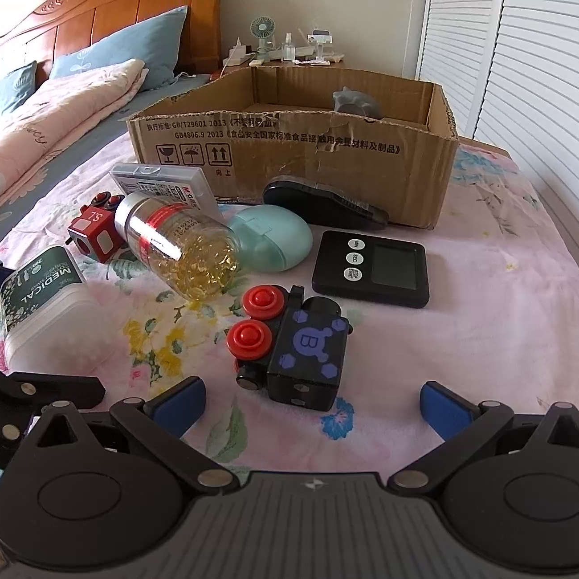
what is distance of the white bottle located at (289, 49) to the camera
100.7 cm
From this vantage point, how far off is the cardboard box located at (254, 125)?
19.6 cm
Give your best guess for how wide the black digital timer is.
6.8 cm
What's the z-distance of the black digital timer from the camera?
19.6 cm
